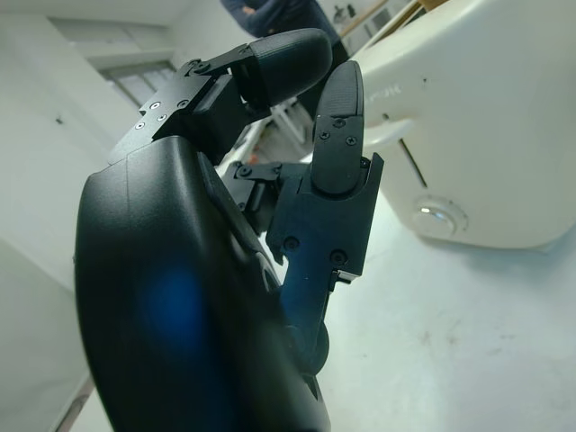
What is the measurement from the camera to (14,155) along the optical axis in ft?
4.502

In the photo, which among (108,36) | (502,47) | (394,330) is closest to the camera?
(502,47)

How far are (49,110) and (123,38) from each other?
1.314 metres

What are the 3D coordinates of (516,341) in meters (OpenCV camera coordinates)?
(0.136, 0.077, 0.152)

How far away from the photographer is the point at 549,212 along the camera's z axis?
15.5cm

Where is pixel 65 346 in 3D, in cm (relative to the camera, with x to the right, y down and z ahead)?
(-101.2, 64.7, 123.3)

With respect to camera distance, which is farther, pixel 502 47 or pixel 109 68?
pixel 109 68

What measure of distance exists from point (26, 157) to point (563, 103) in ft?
6.559

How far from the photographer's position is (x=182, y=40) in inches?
122.63

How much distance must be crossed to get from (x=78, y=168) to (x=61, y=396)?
120.8 centimetres

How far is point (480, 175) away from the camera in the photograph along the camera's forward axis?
0.511ft

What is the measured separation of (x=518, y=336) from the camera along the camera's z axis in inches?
6.00

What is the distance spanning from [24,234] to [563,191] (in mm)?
1805

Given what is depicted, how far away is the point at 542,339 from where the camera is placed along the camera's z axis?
144 millimetres

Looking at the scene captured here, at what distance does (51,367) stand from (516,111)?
171.3 cm

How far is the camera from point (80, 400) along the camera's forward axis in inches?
47.25

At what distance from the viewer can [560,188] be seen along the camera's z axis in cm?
14.9

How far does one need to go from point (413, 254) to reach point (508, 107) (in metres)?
0.145

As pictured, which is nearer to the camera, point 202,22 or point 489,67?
point 489,67

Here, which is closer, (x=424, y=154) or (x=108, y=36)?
(x=424, y=154)

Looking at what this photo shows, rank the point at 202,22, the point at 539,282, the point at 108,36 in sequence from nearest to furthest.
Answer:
1. the point at 539,282
2. the point at 108,36
3. the point at 202,22

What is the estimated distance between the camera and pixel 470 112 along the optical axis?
0.136m

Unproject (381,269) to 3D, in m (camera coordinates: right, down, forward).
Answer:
(0.095, 0.057, 0.253)
